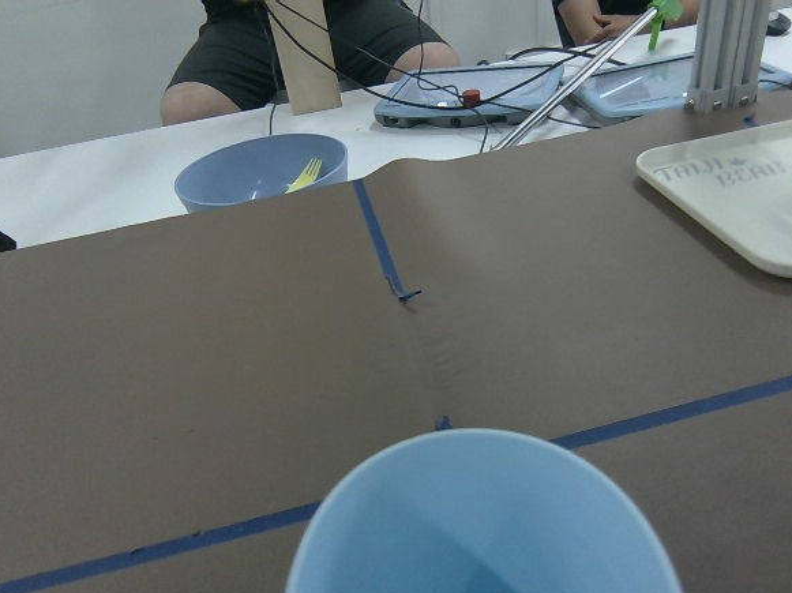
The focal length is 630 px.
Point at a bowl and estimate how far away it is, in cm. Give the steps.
Position in the image: (254, 169)
Opposite edges: (174, 187), (345, 150)
Apparent size = sqrt((345 - 174)^2 + (187 - 150)^2) = 175 px
Physical size: about 19.7 cm
Distance = focal length * physical size / apparent size = 630 * 19.7 / 175 = 70.9 cm
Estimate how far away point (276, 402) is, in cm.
39.0
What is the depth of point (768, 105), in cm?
66.2
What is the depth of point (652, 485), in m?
0.309
